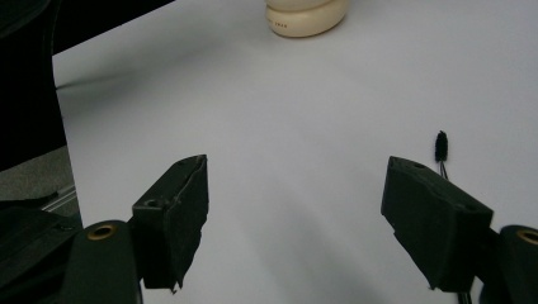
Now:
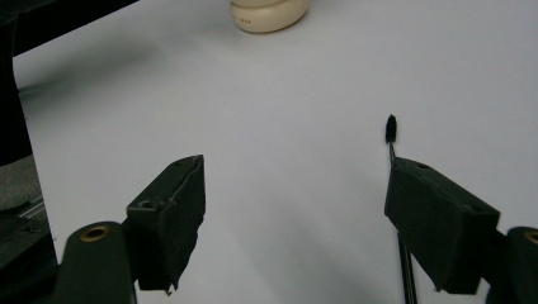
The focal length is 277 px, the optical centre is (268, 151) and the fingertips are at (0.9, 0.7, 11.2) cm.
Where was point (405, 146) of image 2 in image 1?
[457, 165]
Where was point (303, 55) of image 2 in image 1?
[341, 62]
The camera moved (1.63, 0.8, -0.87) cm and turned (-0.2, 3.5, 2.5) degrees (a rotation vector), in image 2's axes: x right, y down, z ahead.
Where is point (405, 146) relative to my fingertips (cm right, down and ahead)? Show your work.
Match in image 1: (457, 165)
Lens distortion: small
Without the rotation = (457, 165) rotated by (0.2, -3.5, -2.5) degrees = (434, 156)
Shift in x = 434 - 405 = 29 px
Pixels from centre = 434 - 268 = 166 px
Depth = (focal length * move right - pixels from centre * move ahead) / shift = (277 * 1.63 - 166 * (-0.87)) / 29 = (451.51 - (-144.42)) / 29 = 595.93 / 29 = 20.5 cm
Right of the camera = (x - centre x) * depth / focal length = (405 - 268) * 20.5 / 277 = 10.1 cm
Down from the camera = (y - centre y) * depth / focal length = (146 - 151) * 20.5 / 277 = -0.4 cm
Offset = (right, down, depth) - fingertips = (10.1, -0.4, 20.5) - (0.9, 0.7, 11.2) = (9.2, -1.1, 9.3) cm
Would the fingertips close on that exact spot? no
